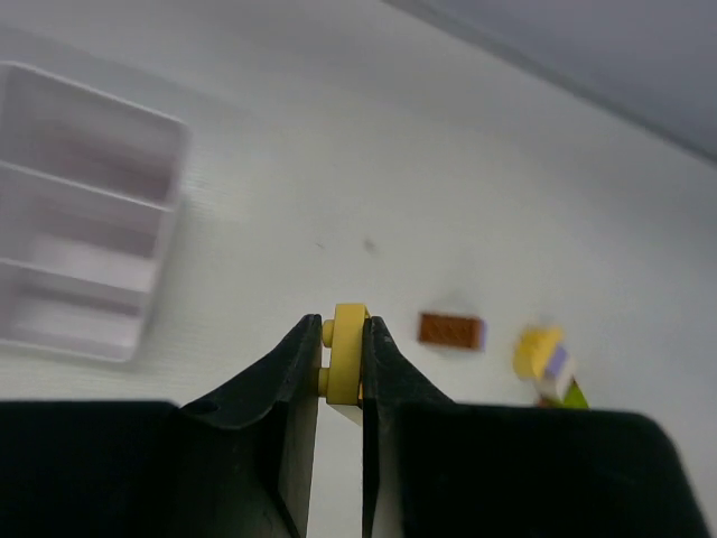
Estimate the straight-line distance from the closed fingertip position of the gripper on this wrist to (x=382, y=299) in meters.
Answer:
0.285

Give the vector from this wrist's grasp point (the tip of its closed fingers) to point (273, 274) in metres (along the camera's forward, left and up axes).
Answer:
(0.246, 0.066, 0.019)

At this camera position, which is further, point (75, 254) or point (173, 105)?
point (173, 105)

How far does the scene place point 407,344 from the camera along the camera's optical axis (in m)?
0.439

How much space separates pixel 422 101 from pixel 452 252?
0.543 feet

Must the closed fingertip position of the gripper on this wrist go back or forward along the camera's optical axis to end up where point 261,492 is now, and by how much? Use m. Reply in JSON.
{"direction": "back", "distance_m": 0.087}

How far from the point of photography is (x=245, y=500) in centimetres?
6.1

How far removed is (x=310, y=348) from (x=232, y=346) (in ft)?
0.919

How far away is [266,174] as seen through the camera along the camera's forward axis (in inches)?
15.72

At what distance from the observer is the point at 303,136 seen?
0.415 metres

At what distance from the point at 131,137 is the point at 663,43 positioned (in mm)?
566

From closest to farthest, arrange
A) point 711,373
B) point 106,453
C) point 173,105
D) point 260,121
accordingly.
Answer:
point 106,453 < point 173,105 < point 260,121 < point 711,373

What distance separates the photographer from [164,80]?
1.222ft

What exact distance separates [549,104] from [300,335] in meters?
0.542

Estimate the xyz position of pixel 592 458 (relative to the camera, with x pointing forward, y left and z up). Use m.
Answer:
(0.031, -0.017, -0.013)

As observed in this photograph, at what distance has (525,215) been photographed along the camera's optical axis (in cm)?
50.9

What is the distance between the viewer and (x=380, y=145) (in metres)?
0.445

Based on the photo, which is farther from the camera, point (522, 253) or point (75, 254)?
point (522, 253)

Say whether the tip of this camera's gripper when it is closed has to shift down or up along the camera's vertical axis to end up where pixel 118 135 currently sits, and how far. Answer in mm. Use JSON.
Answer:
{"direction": "up", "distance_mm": 105}

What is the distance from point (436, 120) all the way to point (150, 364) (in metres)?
0.370

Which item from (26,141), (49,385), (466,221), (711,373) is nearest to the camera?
(26,141)

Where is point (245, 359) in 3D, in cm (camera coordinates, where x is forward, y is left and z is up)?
(38.0, 9.4, -7.2)

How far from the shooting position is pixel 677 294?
601 millimetres

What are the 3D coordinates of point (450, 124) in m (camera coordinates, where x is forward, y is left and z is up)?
(0.480, -0.107, 0.166)

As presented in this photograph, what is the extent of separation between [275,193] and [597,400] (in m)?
0.453

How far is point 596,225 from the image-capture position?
0.552 meters

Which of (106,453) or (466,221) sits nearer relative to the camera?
(106,453)
